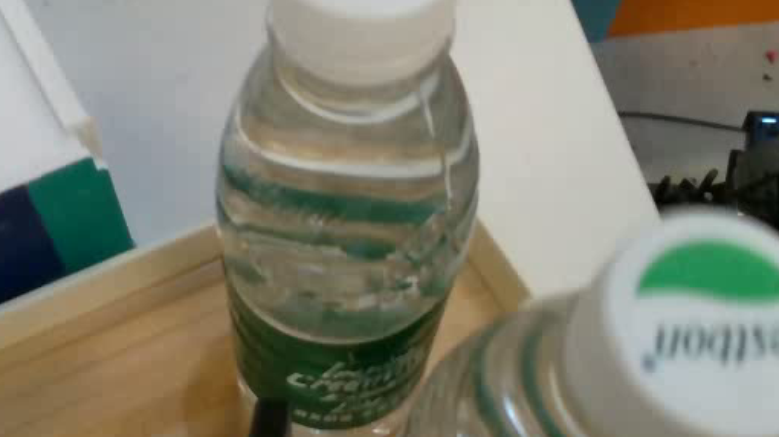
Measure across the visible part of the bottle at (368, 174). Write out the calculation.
True size ≈ 5.3 cm
Endpoints: (219, 174), (477, 174)
Size in the image = 477 - 219 = 258 px
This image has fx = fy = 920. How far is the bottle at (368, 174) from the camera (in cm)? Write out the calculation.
Depth = focal length * true size / size in the image = 920 * 5.3 / 258 = 18.9 cm
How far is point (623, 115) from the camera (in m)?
1.05
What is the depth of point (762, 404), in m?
0.11
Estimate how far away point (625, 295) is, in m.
0.12
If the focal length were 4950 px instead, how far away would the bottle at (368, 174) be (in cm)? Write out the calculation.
Depth = focal length * true size / size in the image = 4950 * 5.3 / 258 = 101.7 cm
